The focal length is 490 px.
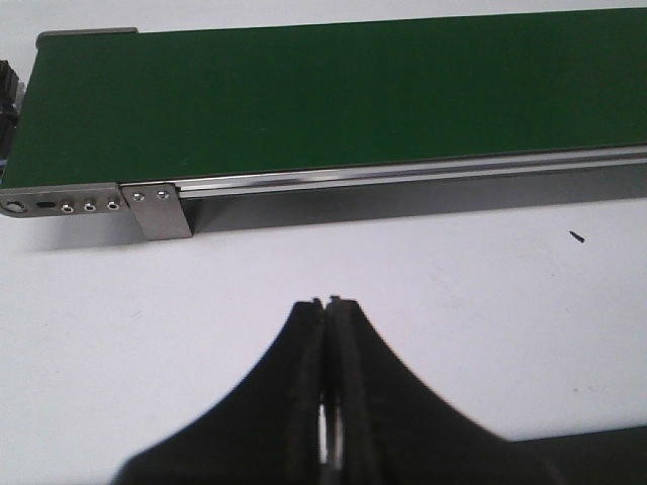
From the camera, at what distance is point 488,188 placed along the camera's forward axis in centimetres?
41.8

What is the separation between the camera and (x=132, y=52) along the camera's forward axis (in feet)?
1.279

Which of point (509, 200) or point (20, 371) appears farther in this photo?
point (509, 200)

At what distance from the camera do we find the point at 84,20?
515 millimetres

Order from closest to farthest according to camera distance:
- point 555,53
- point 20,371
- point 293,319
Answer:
point 293,319
point 20,371
point 555,53

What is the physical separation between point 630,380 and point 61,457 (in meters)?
0.367

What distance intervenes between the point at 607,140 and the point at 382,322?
0.205 meters

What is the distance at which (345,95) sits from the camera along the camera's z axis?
37.3 centimetres

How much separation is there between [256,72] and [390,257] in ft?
0.577

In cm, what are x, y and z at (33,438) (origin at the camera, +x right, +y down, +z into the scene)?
(-17.7, 13.3, 30.5)

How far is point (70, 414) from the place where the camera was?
31.2 cm

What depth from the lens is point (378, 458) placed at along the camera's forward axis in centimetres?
6.3

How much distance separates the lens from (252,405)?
0.242 feet

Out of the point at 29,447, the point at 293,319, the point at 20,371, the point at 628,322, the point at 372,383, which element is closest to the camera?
the point at 372,383

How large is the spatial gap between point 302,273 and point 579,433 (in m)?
0.209

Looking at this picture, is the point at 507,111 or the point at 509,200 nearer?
the point at 507,111

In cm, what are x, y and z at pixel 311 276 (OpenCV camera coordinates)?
(-0.9, 4.2, 36.8)

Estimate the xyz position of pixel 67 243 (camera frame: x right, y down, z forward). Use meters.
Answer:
(-0.194, 0.017, 0.376)

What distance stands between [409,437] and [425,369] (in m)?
0.284

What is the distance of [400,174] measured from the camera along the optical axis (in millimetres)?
346

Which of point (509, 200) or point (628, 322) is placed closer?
point (628, 322)

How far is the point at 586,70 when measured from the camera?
1.296 feet

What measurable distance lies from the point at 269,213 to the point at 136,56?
159 millimetres
